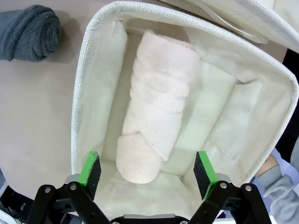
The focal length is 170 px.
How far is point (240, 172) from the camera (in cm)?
21.9
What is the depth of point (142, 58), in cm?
17.2
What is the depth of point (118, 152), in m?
0.24
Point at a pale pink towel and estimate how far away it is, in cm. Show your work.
Pixel: (156, 123)
Edge pixels: (129, 103), (182, 117)
Span in the image = √((182 - 129)² + (117 - 103)²) = 55 px
True span ≈ 6.7 cm
Distance = focal length · true span / span in the image = 170 · 6.7 / 55 = 20.7 cm
